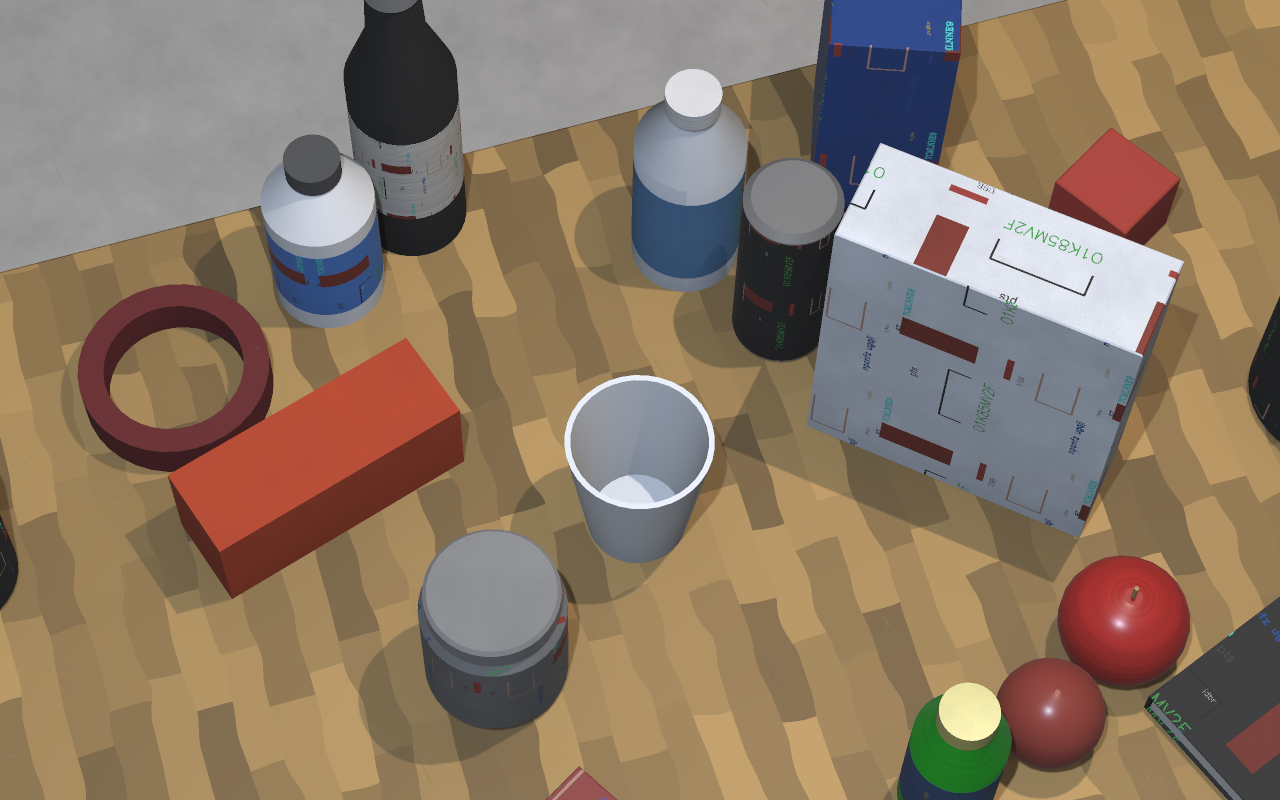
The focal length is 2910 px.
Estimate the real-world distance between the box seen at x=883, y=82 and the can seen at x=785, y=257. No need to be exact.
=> about 0.1 m
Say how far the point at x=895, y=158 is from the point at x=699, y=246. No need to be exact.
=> about 0.2 m
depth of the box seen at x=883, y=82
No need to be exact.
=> about 1.5 m
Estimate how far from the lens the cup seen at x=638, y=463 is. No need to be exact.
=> about 1.6 m
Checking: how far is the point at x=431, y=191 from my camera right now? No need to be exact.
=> about 1.6 m
